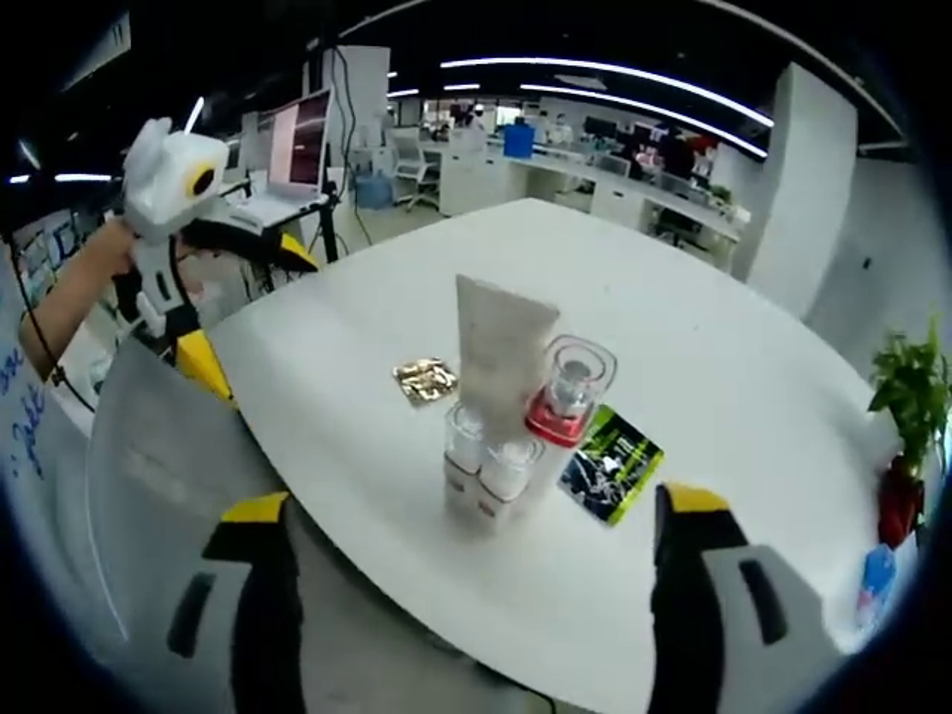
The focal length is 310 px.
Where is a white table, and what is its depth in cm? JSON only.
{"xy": [714, 372], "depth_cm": 40.0}
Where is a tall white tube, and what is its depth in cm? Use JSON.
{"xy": [500, 350], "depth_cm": 17.3}
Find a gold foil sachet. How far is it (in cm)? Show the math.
Pixel: (426, 378)
Edges: (402, 391), (450, 367)
Size in the image = √((450 − 402)² + (391 − 367)²) = 54 px
Actual size ≈ 6.5 cm
Depth = focal length × actual size / size in the image = 310 × 6.5 / 54 = 37.3 cm
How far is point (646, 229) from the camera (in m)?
2.22
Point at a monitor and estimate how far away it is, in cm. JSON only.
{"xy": [299, 145], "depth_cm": 49.3}
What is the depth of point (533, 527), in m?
0.24
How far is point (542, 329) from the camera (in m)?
0.16
